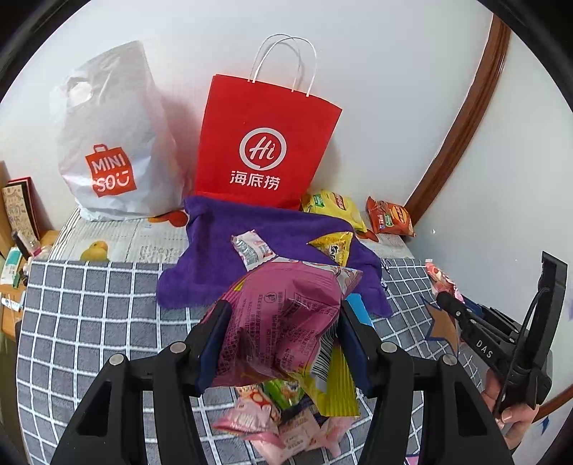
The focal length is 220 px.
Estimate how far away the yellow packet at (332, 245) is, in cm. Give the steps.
Actual size: about 8.0 cm
Endpoints: (310, 241), (349, 249)
Size in the image = sqrt((349 - 310)^2 + (249 - 241)^2) = 40 px
Distance = focal length * actual size / size in the image = 220 * 8.0 / 40 = 44.0 cm
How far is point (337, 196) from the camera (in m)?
0.566
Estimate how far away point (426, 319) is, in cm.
39.8
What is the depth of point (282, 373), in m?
0.092
